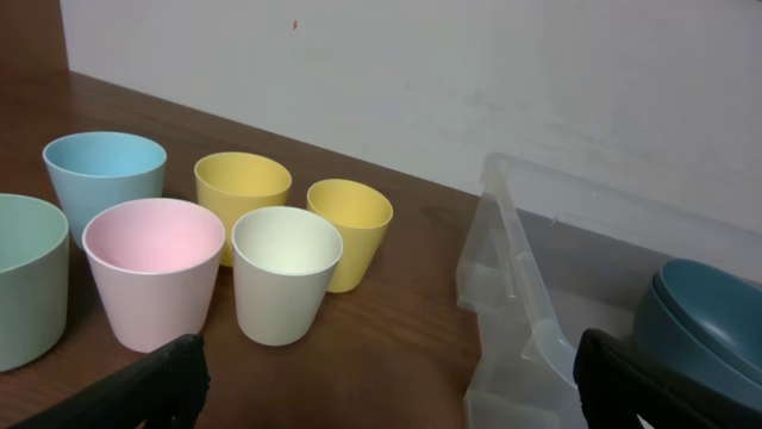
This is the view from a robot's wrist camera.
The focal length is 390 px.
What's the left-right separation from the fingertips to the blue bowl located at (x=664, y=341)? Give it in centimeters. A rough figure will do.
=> right by 24
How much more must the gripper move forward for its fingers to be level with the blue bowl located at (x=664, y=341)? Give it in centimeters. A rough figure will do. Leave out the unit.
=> 18
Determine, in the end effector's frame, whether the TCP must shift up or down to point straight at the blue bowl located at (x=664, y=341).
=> down
